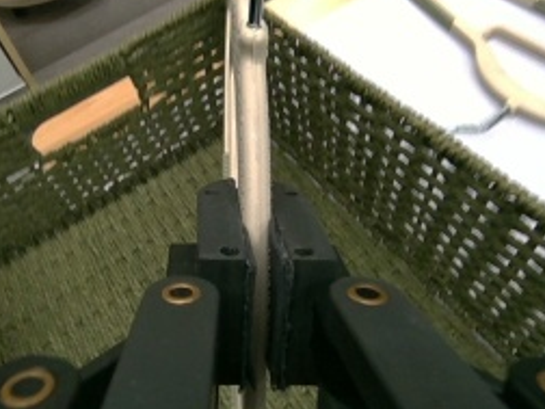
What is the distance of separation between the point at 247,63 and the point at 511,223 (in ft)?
0.57

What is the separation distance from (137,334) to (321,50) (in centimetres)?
23.8

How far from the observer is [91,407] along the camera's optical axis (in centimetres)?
6.2

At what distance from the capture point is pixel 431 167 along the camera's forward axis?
24.4 centimetres

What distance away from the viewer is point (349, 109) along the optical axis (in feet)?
0.90

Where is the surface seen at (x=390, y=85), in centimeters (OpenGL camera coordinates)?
(10.0, 10.3, -42.3)

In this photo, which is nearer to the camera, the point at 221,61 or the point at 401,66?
the point at 221,61

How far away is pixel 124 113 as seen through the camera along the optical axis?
0.33m

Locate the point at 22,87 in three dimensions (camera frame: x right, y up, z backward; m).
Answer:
(-0.760, 0.357, -1.325)

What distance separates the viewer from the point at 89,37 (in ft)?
5.04

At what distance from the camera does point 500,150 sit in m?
0.37

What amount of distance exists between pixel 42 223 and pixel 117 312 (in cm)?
9.7

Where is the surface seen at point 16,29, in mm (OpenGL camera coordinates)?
(-956, 658, -1613)

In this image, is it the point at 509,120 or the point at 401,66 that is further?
the point at 401,66

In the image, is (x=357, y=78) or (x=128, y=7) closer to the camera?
(x=357, y=78)

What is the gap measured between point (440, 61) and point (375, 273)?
222mm

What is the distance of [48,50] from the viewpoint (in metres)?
1.52

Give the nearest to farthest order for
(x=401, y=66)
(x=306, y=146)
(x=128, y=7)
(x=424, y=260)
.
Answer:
1. (x=424, y=260)
2. (x=306, y=146)
3. (x=401, y=66)
4. (x=128, y=7)

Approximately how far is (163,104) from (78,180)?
0.280 ft

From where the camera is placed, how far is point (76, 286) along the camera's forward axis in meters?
0.32

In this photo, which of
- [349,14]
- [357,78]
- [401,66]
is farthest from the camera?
[349,14]

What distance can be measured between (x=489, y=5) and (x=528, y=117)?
14.8 centimetres

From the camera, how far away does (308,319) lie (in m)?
0.08
